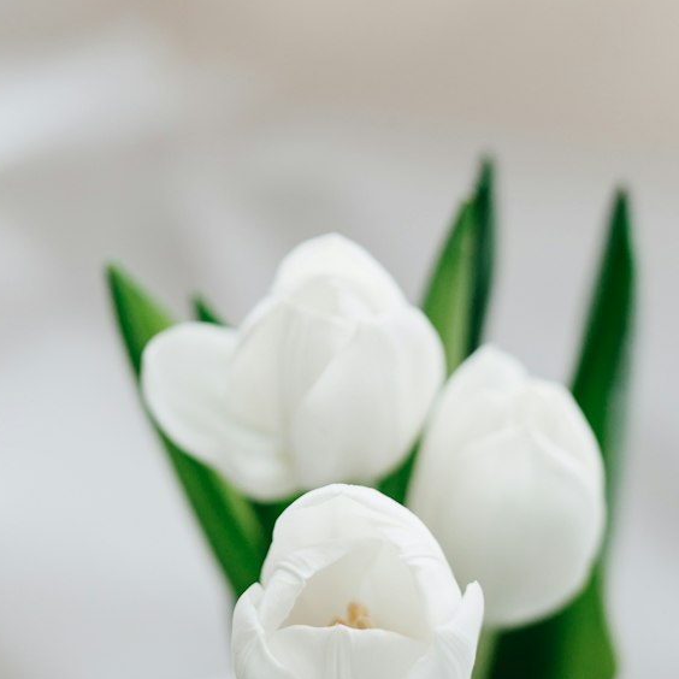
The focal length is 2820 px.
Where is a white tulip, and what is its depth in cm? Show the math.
Position in the image: (300, 378)
Opposite edges: (160, 425), (434, 331)
Span in pixels = √((434 - 160)² + (425 - 331)²) = 290 px
Real span ≈ 5.2 cm
Depth = focal length × real span / span in pixels = 2820 × 5.2 / 290 = 50.6 cm
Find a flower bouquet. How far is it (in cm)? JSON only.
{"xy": [367, 590], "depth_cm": 48.0}
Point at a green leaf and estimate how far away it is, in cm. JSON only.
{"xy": [549, 644], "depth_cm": 55.7}
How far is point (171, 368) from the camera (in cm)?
52.5
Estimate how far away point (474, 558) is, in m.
0.513
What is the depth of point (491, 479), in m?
0.505
